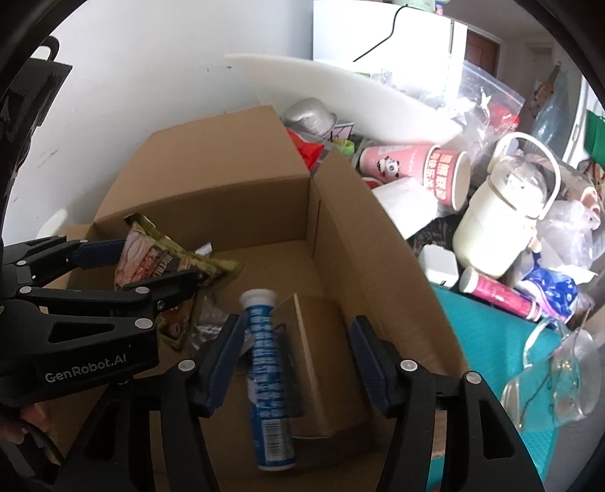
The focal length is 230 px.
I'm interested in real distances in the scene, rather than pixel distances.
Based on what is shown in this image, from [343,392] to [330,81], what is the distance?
13.74 inches

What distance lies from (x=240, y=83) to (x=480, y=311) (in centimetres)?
69.4

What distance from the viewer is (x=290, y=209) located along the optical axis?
0.228 m

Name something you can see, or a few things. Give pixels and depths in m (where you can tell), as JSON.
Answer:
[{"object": "small brown carton", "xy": [321, 360], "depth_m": 0.142}, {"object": "pink tube", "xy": [499, 293]}, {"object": "blue tube", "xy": [265, 375], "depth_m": 0.150}, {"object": "pink panda cup", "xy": [412, 170], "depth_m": 0.277}, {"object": "cream kettle", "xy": [499, 227]}]

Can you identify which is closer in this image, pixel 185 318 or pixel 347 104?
pixel 185 318

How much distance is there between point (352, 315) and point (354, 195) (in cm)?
8.2

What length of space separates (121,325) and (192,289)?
0.066 metres

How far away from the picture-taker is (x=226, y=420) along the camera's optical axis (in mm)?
148

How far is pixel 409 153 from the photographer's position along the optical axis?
28.2cm

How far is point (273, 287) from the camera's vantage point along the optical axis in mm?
226

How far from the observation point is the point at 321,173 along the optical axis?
19.0 centimetres

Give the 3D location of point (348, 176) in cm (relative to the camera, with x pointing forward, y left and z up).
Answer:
(15.7, -3.6, 5.8)

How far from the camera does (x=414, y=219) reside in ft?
0.835

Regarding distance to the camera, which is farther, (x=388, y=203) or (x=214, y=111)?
(x=214, y=111)

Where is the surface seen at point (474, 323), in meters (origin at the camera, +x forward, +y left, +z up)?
(0.197, -0.197, -0.072)

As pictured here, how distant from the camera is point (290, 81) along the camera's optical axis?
0.922ft

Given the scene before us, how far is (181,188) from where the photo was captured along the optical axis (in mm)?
190
